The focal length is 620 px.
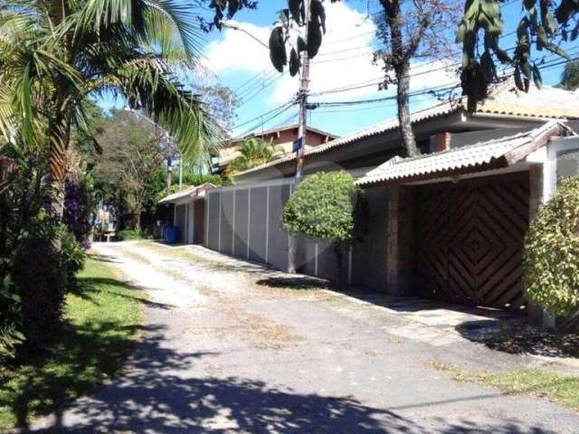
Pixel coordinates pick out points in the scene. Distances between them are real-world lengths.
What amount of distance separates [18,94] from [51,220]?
1.45 meters

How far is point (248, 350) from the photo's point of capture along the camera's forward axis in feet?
24.1

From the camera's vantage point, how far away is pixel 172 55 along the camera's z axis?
10000 mm

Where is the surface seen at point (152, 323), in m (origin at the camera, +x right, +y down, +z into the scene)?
(-2.01, 1.56, 9.06)

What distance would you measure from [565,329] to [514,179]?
2.65m

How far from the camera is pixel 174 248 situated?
96.0 feet

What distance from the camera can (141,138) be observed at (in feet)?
127

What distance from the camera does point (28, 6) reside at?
31.2 feet

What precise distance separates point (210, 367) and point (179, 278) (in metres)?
9.25

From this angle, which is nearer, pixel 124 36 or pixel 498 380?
pixel 498 380

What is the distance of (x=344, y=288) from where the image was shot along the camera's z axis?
44.3 feet

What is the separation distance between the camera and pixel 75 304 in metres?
10.1

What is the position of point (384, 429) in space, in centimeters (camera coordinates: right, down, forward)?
(72, 160, 466)

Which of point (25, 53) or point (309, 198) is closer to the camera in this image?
point (25, 53)

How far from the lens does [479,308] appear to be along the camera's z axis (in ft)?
33.9

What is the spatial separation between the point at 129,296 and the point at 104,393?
6.42 meters

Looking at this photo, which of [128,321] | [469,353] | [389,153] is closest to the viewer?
[469,353]

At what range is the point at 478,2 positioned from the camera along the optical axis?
256cm

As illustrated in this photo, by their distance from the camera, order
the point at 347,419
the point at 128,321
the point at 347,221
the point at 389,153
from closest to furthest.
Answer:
1. the point at 347,419
2. the point at 128,321
3. the point at 347,221
4. the point at 389,153

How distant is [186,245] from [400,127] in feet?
66.1

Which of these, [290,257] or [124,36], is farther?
[290,257]

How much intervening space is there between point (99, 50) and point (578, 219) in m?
7.22

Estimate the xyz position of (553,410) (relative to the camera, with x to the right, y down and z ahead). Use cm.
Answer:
(218, 160, 512)
